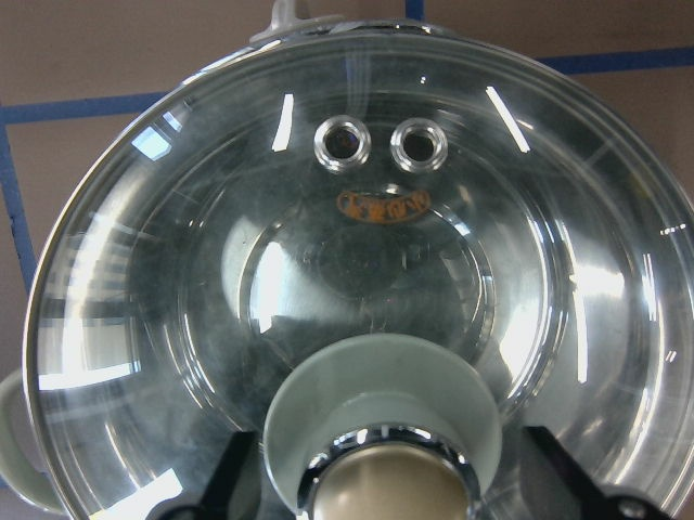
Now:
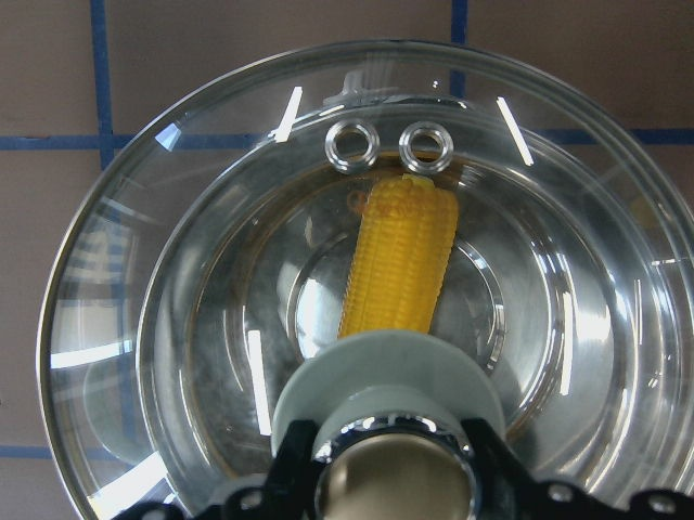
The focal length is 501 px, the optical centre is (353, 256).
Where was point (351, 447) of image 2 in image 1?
moved
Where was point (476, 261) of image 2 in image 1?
[458, 227]
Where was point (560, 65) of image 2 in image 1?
out of view
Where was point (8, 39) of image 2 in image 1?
out of view
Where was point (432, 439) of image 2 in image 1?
moved
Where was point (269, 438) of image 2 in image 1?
hidden
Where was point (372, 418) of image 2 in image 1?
moved
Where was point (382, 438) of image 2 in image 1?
moved
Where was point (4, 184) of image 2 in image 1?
out of view
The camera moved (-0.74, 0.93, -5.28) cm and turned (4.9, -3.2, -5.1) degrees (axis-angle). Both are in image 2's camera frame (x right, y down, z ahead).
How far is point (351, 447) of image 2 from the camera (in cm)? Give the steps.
Same point in image 1: it moved, so can't triangulate
Depth by eye ≈ 12.1 cm
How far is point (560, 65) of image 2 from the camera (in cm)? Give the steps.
Same point in image 1: out of view, so can't triangulate
Depth by eye ≈ 32.2 cm
